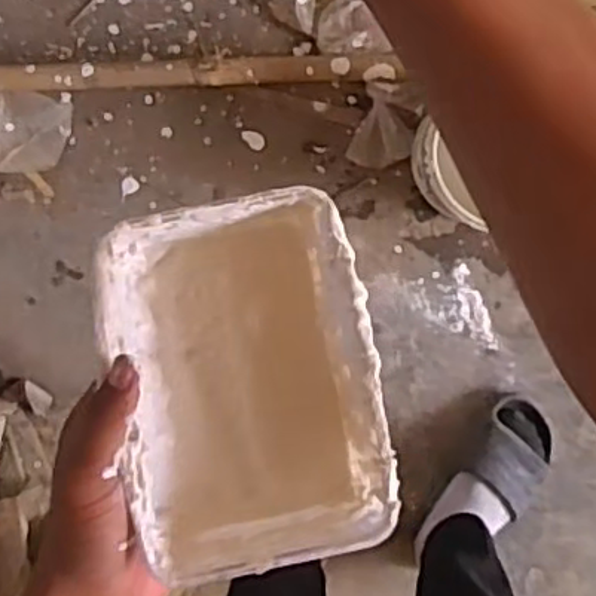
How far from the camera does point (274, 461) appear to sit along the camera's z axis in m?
0.460

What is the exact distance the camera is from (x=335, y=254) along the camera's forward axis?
1.382ft

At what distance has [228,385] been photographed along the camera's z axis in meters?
0.460

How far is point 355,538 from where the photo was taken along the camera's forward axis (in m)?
0.421

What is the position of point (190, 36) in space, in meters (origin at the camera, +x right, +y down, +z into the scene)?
(-0.142, -0.346, 1.102)

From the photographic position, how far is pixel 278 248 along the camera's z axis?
1.501ft

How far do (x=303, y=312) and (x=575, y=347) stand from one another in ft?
0.633

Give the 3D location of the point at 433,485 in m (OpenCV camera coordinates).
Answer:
(0.172, 0.236, 1.155)

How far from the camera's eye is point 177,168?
3.714 feet

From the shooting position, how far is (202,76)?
1.047 metres

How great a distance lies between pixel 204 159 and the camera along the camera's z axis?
1.131 m

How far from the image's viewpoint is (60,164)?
1127 millimetres

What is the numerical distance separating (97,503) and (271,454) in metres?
0.097

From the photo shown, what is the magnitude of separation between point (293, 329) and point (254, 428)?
5.5cm

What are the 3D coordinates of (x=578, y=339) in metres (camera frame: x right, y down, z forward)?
(0.089, 0.012, 0.282)
